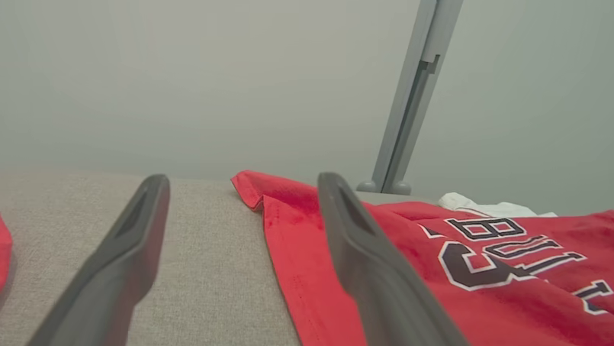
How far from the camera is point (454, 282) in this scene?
30.9 cm

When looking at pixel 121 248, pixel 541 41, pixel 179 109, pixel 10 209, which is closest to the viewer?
pixel 121 248

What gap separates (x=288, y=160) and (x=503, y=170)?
43.9 cm

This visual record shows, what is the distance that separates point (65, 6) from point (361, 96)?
513mm

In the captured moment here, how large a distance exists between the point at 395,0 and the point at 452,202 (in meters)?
0.35

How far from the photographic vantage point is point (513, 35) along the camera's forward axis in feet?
2.26

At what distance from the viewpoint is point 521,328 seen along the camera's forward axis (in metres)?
0.28

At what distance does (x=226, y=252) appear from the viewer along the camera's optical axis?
0.997 ft

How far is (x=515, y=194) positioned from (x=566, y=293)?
24.23 inches

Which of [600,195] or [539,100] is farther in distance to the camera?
[600,195]

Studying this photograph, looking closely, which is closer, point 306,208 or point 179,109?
point 306,208

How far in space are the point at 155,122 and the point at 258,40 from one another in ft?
0.76

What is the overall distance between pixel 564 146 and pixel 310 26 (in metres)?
0.57

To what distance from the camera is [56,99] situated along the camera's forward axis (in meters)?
0.58

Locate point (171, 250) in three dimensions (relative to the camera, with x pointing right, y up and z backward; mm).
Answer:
(-108, -62, -292)

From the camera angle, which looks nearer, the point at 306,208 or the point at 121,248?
the point at 121,248

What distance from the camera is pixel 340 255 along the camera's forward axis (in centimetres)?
8.6

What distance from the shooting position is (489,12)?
66.4 cm

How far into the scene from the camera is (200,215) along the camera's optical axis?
347mm

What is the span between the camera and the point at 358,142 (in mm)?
732

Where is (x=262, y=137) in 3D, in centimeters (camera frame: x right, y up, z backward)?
(-8.2, 6.6, -68.7)

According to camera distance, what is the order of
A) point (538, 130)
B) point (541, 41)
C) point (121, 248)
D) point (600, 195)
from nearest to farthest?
point (121, 248) → point (541, 41) → point (538, 130) → point (600, 195)

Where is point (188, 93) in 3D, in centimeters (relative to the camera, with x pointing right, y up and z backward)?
(-20.5, 13.7, -62.4)
